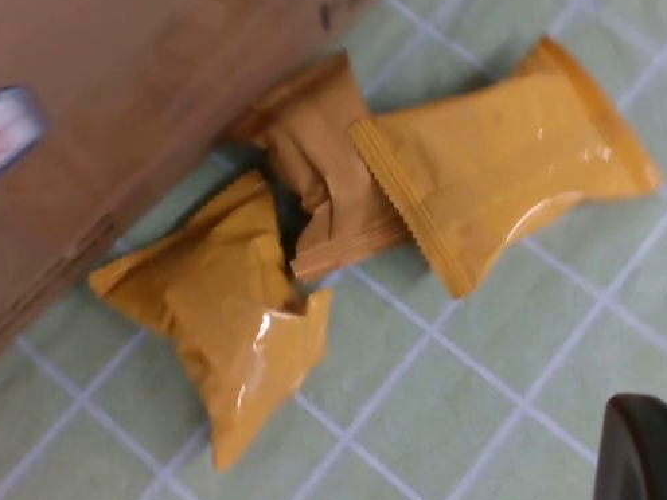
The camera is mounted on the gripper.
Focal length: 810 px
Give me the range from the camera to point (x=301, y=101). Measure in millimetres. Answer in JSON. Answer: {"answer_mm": 300}
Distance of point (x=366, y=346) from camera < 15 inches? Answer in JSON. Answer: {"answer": true}
